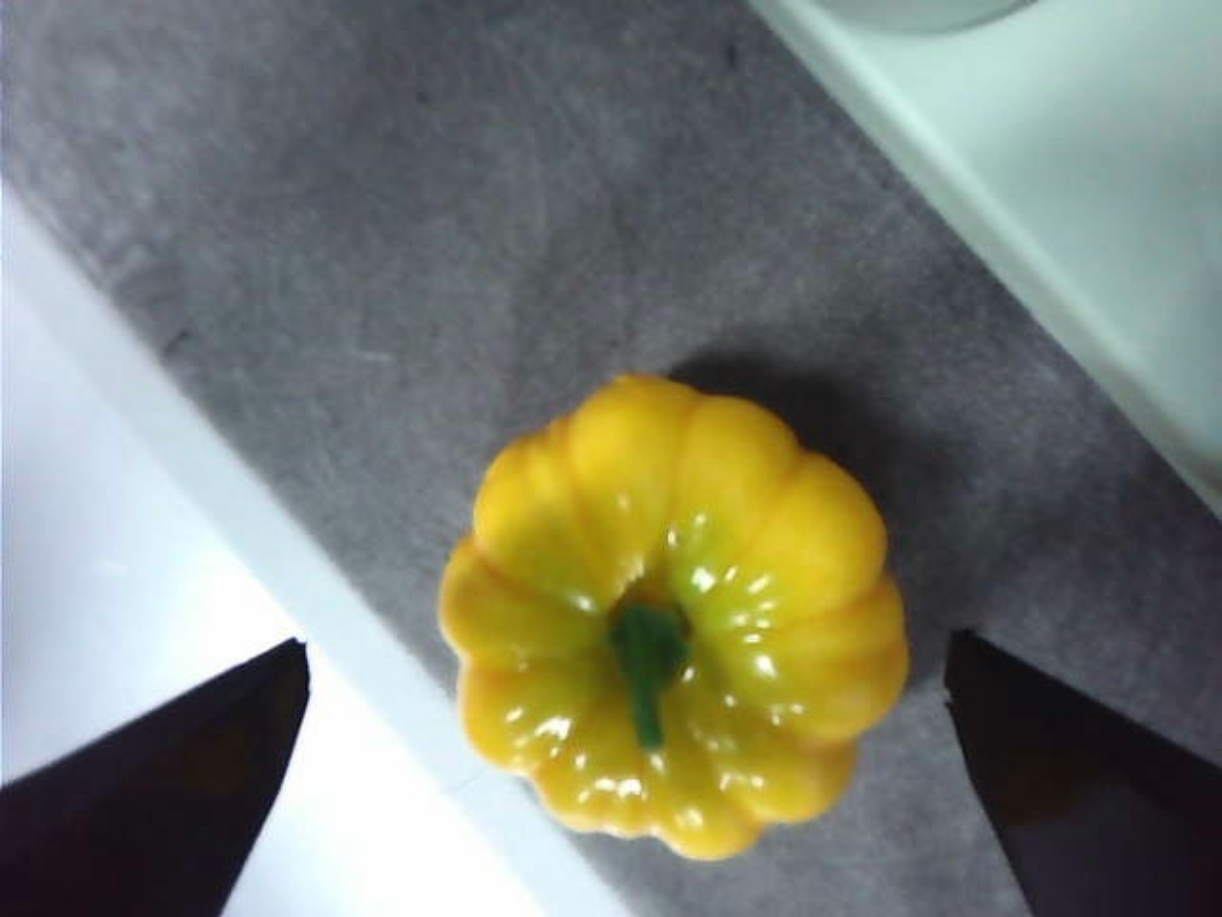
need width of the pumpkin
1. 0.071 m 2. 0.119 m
1

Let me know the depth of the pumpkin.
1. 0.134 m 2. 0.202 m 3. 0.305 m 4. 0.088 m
1

